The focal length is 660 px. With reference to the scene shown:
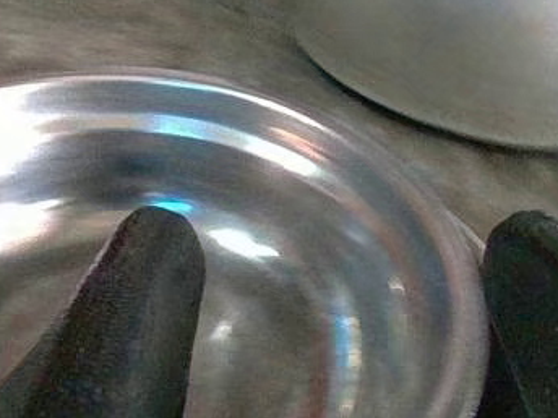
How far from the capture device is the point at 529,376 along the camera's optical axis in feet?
0.287

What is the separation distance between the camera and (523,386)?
0.294ft

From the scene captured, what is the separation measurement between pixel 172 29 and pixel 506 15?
6.44 inches

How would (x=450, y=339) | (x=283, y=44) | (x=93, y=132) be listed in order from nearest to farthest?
(x=450, y=339) < (x=93, y=132) < (x=283, y=44)

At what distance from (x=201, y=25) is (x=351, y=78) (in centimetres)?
9.0

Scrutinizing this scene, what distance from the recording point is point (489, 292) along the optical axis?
103 millimetres

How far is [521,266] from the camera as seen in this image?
9.1 cm

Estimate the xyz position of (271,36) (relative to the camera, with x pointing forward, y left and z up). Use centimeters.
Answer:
(32.8, 0.4, 8.8)

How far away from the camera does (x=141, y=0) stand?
0.338m

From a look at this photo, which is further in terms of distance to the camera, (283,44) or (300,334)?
(283,44)

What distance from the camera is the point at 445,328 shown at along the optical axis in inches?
5.27

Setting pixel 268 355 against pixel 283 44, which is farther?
pixel 283 44

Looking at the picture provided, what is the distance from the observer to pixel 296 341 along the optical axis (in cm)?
17.0

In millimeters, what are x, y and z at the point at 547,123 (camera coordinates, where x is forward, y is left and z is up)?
(260, -108, 34)

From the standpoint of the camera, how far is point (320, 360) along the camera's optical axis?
164mm

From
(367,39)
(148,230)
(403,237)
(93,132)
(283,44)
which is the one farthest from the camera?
(283,44)

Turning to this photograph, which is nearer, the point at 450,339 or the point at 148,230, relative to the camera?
the point at 148,230

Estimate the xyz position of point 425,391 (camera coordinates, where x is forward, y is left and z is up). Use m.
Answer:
(0.125, -0.028, -0.035)

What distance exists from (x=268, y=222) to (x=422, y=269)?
52 mm

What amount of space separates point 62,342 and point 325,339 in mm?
106

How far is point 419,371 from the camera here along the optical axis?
134mm

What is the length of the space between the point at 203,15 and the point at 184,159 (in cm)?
17.4

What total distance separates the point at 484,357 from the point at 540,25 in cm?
14.6
